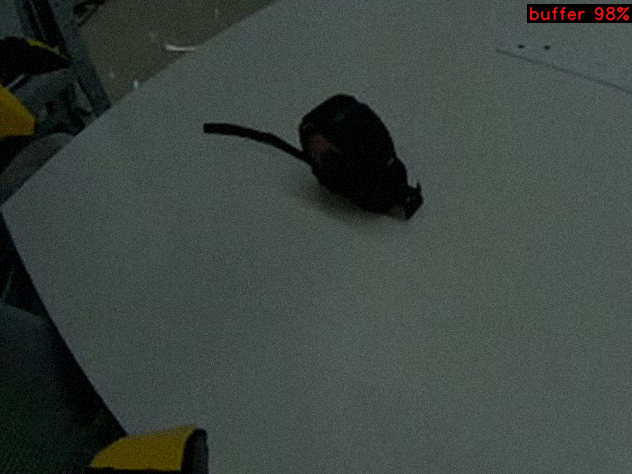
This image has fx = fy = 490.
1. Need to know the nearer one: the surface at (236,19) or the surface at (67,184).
The surface at (67,184)
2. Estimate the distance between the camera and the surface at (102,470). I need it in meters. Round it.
Around 0.10 m
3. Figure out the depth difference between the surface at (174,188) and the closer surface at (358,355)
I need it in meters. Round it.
Around 0.18 m
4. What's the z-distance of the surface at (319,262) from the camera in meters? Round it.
Around 0.39 m
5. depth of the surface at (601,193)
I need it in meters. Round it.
Around 0.36 m
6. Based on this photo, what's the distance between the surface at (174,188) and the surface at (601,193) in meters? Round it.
Around 0.42 m
